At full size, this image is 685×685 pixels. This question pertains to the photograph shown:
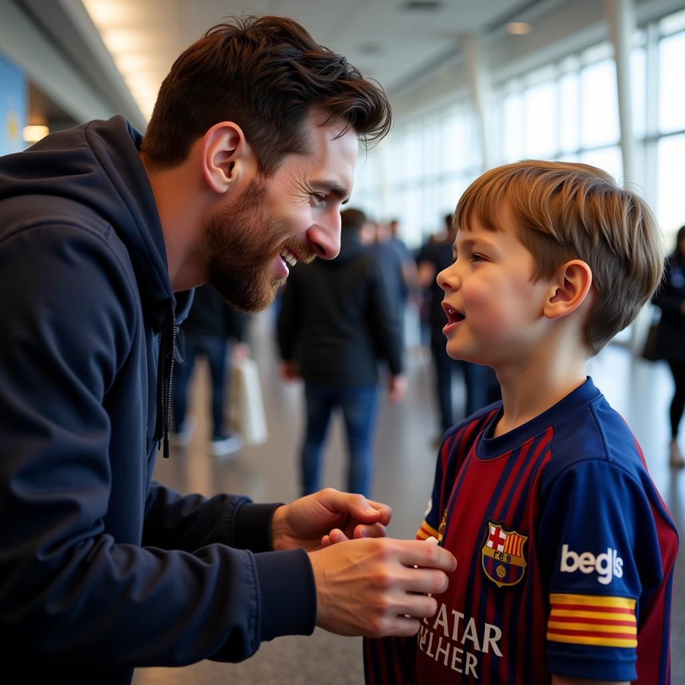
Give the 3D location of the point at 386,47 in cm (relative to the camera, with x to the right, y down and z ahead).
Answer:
(80, -540, 1353)

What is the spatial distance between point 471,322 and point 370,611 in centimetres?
51

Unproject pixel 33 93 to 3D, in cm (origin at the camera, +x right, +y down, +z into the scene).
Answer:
(-399, -321, 954)

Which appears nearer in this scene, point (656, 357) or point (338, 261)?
point (338, 261)

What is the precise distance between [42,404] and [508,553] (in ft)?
2.36

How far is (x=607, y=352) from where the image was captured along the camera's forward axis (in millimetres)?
10992

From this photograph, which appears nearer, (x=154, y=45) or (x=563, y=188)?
(x=563, y=188)

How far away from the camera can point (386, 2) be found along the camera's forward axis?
10688 mm

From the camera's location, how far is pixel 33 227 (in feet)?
3.26

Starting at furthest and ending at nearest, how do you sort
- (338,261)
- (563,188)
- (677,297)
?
(677,297) > (338,261) > (563,188)

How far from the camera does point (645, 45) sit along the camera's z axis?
33.9 ft

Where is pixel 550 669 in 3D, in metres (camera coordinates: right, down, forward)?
(0.30, 0.47, 1.05)

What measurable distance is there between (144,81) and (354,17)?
3.68 m

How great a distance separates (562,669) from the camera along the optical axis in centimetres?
104

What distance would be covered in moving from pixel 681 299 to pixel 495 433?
14.8 ft

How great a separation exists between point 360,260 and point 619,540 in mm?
3266

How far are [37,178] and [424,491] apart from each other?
3.83 m

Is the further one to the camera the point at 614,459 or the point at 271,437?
the point at 271,437

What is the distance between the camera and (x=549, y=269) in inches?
49.4

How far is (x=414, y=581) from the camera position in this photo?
1.09 metres

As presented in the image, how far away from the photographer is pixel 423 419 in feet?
22.4

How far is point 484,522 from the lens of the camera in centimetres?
121

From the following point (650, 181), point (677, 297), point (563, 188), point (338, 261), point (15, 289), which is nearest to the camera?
point (15, 289)
